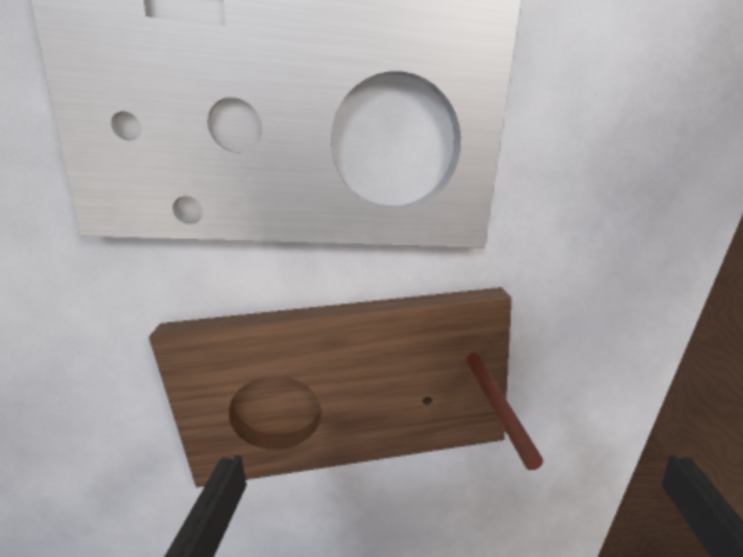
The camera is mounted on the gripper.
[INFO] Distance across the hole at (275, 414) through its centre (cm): 4.1
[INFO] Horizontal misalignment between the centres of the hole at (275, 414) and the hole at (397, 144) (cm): 13.0
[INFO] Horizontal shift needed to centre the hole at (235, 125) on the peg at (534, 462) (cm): 13.8
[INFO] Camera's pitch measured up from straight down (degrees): 20
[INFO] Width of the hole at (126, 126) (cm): 1.0
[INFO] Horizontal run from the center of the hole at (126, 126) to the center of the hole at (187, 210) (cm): 3.3
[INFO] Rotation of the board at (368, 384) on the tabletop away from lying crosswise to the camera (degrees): 4
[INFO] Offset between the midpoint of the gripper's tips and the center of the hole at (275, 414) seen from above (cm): 7.2
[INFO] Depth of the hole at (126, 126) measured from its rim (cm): 0.5
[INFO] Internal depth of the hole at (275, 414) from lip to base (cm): 1.1
